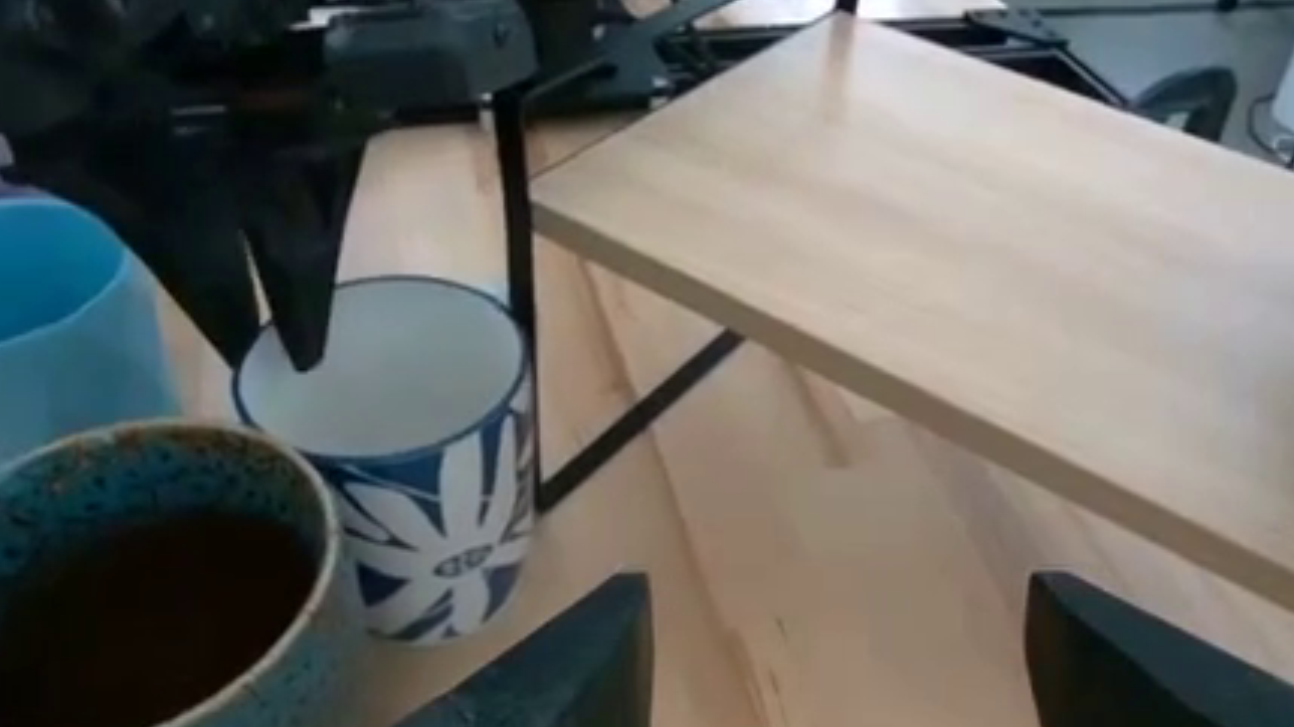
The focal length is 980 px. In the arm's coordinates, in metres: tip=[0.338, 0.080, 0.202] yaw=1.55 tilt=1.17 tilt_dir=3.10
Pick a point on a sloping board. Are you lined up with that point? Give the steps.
Sloping board: at (1069, 254)
Where the gripper would land if lowered straight down: below the image
Offset right in the image ≈ 0.089 m
Offset up in the image ≈ 0.194 m
Image right, in the arm's axes = (cos(yaw), sin(yaw)) = (cos(1.55), sin(1.55)) = (0.021, 1.000)
Image up, in the arm's axes = (-sin(yaw), cos(yaw)) = (-1.000, 0.021)
Move = offset right × image right + offset up × image up = 0.089 × (0.021, 1.000) + 0.194 × (-1.000, 0.021) = (-0.192, 0.093) m
Target = tip + move = (0.338, 0.080) + (-0.192, 0.093) = (0.146, 0.173) m
Distance to move = √((-0.192)² + 0.093²) = 0.213 m
Lined up (within 0.02 m)? 0.213 ≥ 0.02, so no
